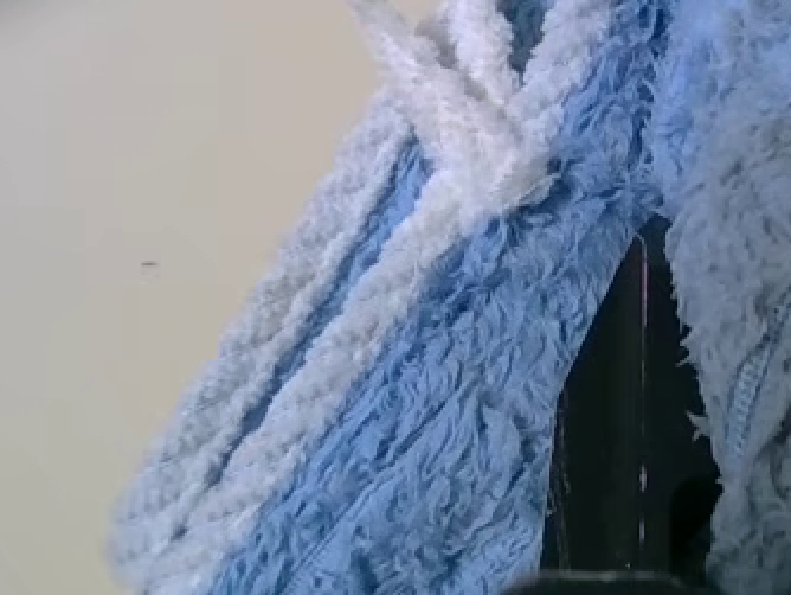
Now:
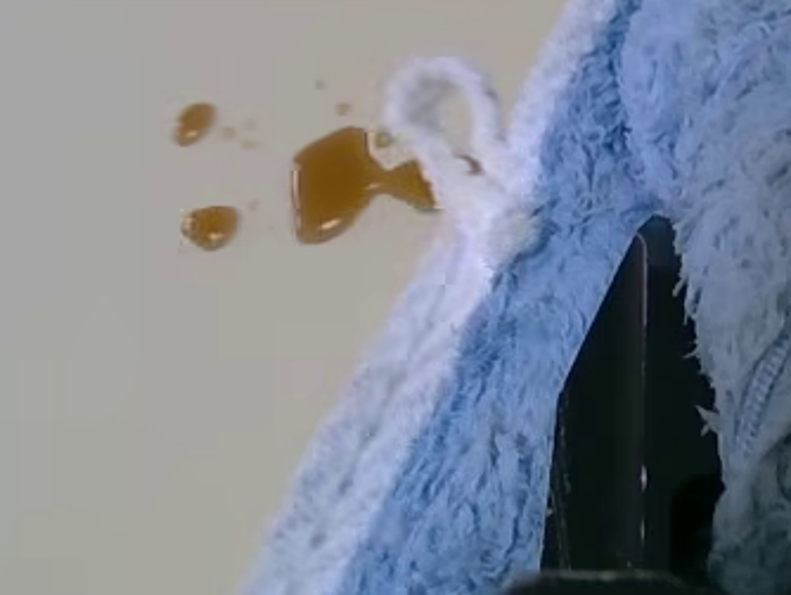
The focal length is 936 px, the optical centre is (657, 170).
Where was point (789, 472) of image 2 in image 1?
moved
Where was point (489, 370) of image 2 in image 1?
moved
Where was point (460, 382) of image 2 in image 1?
moved
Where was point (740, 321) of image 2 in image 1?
moved
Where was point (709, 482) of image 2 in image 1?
on the gripper
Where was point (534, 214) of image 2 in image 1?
moved
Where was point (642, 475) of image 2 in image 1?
on the gripper
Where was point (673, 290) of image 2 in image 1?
on the gripper
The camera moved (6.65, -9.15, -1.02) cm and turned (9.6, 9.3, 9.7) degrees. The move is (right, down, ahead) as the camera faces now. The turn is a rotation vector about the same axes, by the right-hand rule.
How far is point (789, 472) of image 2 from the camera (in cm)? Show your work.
Match in image 1: it moved, so can't triangulate
Depth ≈ 8.0 cm
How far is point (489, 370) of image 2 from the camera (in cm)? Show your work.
Match in image 1: it moved, so can't triangulate
Depth ≈ 11.8 cm
